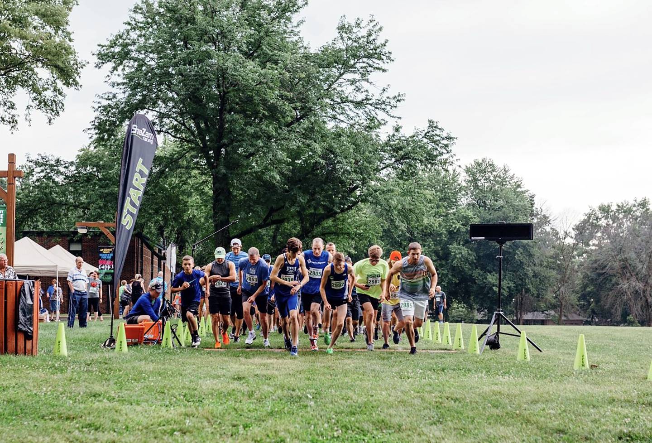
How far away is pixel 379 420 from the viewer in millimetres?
6414

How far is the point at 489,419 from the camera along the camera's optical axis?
6516 mm

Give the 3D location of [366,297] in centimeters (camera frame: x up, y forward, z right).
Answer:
(-150, 1404, 81)

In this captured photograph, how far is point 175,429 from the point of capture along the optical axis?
5949mm

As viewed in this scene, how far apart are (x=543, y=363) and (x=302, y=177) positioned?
2228 cm

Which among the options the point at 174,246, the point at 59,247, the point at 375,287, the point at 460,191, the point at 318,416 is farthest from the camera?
the point at 460,191

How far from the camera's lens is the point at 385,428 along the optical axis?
20.3 feet

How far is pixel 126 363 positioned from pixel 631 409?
6562mm

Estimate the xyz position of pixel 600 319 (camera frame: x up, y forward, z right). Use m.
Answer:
(-10.50, 76.50, 29.37)

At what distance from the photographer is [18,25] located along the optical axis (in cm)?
2839

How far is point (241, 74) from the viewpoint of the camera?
89.9ft

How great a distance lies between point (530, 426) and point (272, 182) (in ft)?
79.0

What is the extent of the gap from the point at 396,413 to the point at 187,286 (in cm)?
755

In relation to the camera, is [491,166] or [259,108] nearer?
[259,108]

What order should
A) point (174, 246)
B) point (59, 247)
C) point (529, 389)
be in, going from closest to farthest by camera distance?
point (529, 389) < point (174, 246) < point (59, 247)

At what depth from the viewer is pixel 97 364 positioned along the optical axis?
9867 mm

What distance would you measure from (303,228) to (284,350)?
870 inches

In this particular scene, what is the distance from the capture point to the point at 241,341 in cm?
1540

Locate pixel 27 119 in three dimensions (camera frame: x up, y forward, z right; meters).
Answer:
(4.46, 31.34, -13.11)

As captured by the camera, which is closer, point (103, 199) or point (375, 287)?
point (375, 287)

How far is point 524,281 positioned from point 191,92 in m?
45.6

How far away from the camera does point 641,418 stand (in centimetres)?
648
